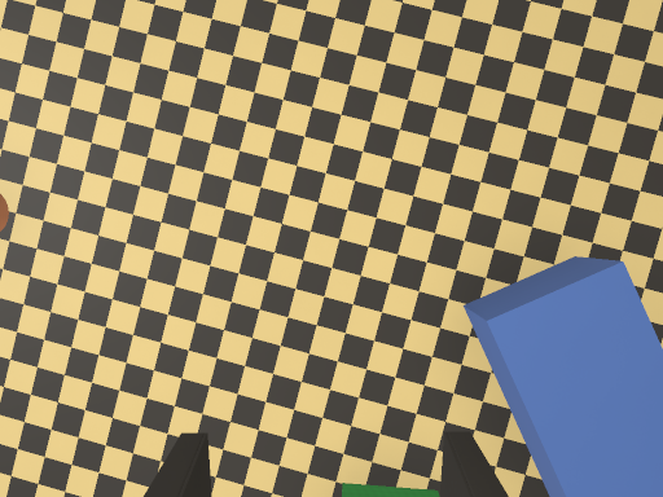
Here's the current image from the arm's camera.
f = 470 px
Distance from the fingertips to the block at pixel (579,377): 11.9 cm.
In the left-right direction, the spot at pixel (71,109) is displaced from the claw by 12.4 cm to the left.
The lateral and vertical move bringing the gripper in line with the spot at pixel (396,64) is 3.3 cm to the right and 11.3 cm up.
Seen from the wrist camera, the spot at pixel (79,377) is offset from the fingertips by 12.2 cm to the left.
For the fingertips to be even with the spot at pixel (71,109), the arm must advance 14.1 cm.
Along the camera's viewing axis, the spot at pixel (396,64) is 22.3 cm out.
